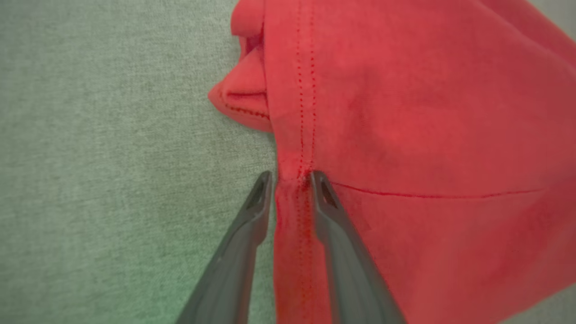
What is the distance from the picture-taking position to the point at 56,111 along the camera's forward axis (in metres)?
0.095

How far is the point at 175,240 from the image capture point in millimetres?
93

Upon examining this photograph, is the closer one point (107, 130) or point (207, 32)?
point (107, 130)

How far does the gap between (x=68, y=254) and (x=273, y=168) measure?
3.68 inches

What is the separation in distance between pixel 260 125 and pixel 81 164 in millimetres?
81

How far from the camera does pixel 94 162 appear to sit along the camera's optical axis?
93mm

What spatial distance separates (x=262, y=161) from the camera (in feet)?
0.351

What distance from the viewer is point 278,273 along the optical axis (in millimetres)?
101

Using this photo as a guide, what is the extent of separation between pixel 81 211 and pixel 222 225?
0.194 feet

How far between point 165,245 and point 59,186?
53 mm

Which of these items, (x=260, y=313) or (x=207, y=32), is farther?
(x=207, y=32)

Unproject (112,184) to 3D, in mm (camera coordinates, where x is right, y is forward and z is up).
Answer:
(-77, 92, -6)

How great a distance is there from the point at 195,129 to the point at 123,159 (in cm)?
3.4

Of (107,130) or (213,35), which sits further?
(213,35)

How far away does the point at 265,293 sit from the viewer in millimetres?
101

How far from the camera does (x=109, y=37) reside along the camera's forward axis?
10.9 cm

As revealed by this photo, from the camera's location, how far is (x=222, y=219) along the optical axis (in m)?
0.098

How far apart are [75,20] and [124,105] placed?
2.45 inches

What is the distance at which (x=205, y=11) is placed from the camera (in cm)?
12.4

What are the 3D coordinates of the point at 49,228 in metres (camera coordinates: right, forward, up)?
(-0.099, 0.084, -0.024)

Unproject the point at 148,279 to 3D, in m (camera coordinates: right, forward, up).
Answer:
(-0.059, 0.088, -0.045)
